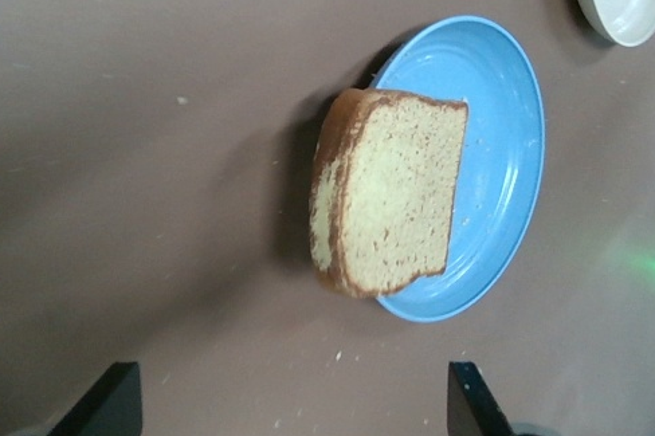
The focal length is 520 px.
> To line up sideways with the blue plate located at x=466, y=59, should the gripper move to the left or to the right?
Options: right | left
right
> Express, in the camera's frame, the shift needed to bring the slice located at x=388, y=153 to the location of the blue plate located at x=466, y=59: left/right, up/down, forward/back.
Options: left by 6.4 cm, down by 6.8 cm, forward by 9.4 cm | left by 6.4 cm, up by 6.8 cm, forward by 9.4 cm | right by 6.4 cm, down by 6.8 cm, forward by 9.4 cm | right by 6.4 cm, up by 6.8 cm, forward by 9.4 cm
right by 6.4 cm, up by 6.8 cm, forward by 9.4 cm
